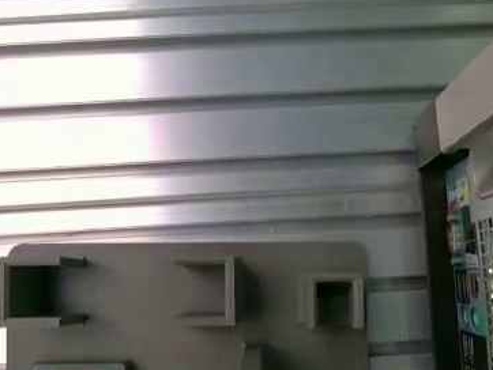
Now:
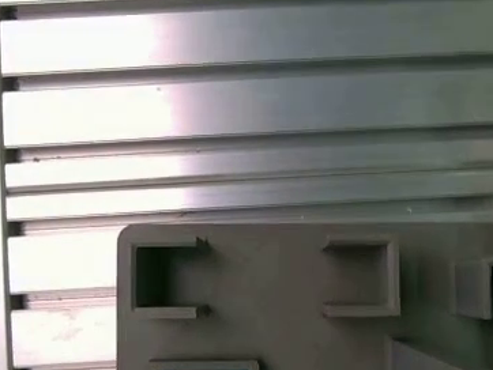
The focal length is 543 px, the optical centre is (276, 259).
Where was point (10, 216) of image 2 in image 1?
out of view
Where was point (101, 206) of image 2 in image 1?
out of view
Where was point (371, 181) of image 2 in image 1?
[232, 205]
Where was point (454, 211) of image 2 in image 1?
[306, 231]
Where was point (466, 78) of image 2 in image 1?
[319, 113]
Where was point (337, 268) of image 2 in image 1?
[199, 282]
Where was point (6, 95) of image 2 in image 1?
out of view
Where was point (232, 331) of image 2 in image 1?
[106, 337]
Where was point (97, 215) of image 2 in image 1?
out of view
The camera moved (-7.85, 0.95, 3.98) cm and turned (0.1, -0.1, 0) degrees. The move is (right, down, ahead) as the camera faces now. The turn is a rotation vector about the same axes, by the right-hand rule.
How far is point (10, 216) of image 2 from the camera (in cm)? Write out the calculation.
Match in image 1: out of view, so can't triangulate
Depth ≈ 29.2 cm
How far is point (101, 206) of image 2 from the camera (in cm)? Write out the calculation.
Match in image 1: out of view, so can't triangulate
Depth ≈ 29.3 cm
